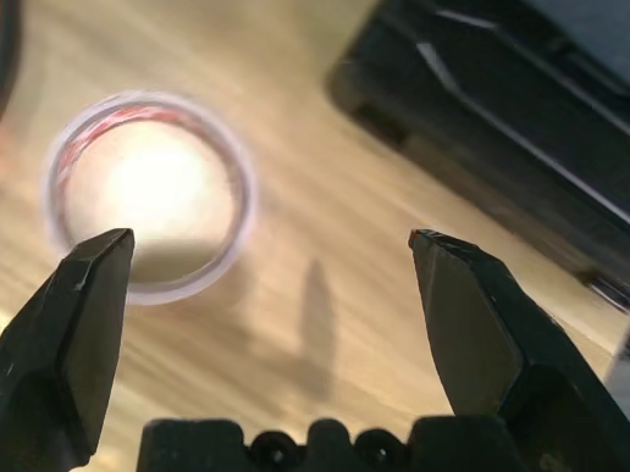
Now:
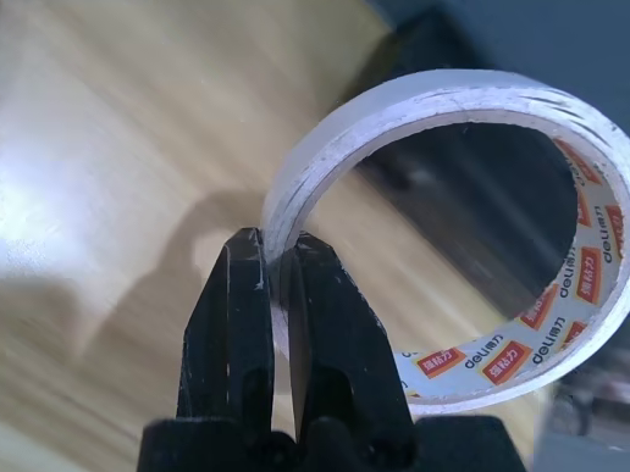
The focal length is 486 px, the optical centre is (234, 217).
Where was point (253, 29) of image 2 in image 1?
[245, 5]
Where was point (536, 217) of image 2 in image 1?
[567, 154]
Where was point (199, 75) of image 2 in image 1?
[193, 58]
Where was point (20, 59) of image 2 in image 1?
[45, 72]
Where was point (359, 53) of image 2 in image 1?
[364, 3]
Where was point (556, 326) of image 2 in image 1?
hidden
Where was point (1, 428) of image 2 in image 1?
hidden
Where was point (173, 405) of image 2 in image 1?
[182, 334]
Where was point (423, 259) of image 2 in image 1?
[440, 204]
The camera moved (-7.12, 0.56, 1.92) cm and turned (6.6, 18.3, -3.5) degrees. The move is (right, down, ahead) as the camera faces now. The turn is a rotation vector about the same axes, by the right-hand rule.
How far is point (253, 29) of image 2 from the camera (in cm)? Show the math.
Match in image 1: (245, 5)
Lens distortion: small
Corrected for the turn = (245, 5) rotated by (-6.6, -18.3, 3.5) degrees = (100, 58)
Disparity in x = 100 − 253 = -153 px
Pixels from centre = 100 − 234 = -134 px
Depth = (focal length × move right − pixels from centre × move ahead) / disparity = (486 × (-7.12) − (-134) × 1.92) / (-153) = (-3460.32 − (-257.28)) / (-153) = -3203.04 / (-153) = 20.9 cm
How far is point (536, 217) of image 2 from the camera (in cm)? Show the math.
Match in image 1: (567, 154)
Lens distortion: small
Corrected for the turn = (567, 154) rotated by (-6.6, -18.3, 3.5) degrees = (374, 229)
Disparity in x = 374 − 536 = -162 px
Pixels from centre = 374 − 234 = 140 px
Depth = (focal length × move right − pixels from centre × move ahead) / disparity = (486 × (-7.12) − 140 × 1.92) / (-162) = (-3460.32 − 268.8) / (-162) = -3729.12 / (-162) = 23.0 cm
